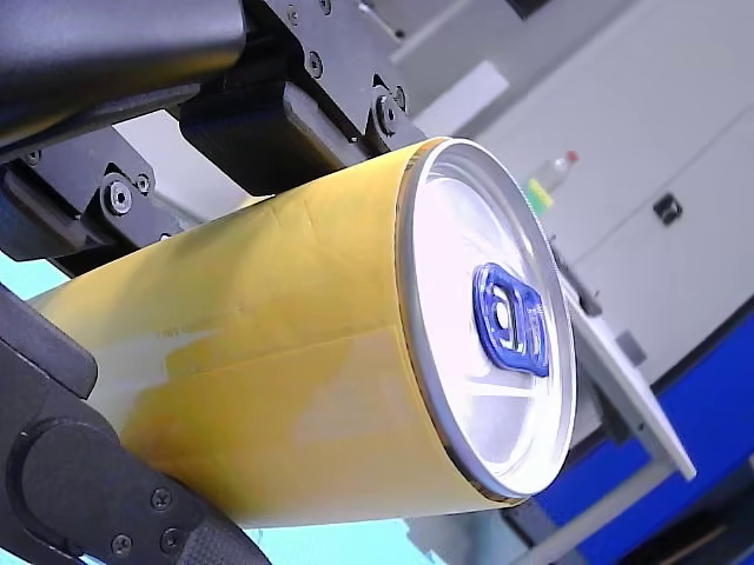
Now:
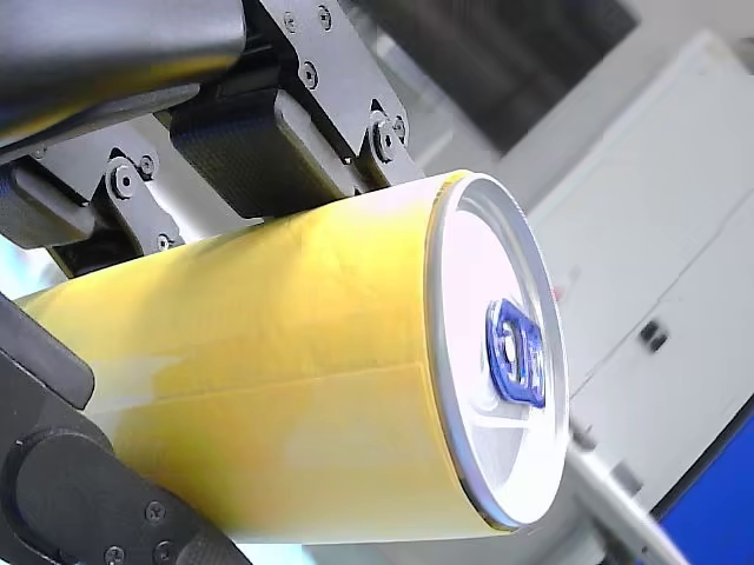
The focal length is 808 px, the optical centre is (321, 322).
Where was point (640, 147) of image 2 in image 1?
[668, 26]
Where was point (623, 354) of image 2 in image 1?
[635, 225]
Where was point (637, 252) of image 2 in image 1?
[658, 125]
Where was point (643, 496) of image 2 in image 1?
[645, 369]
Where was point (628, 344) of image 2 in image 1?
[640, 216]
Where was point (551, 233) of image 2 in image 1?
[574, 94]
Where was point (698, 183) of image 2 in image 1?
out of view
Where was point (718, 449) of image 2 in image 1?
[723, 333]
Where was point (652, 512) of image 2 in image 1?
[652, 387]
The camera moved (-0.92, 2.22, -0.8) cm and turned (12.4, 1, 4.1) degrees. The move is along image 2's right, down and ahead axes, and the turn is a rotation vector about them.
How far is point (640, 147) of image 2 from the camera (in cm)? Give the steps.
In image 1: (668, 26)
Lens distortion: too large to triangulate
Depth by eye: about 229.9 cm
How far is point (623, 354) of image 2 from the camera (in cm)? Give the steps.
In image 1: (635, 225)
Lens distortion: too large to triangulate
Depth by eye: about 233.5 cm
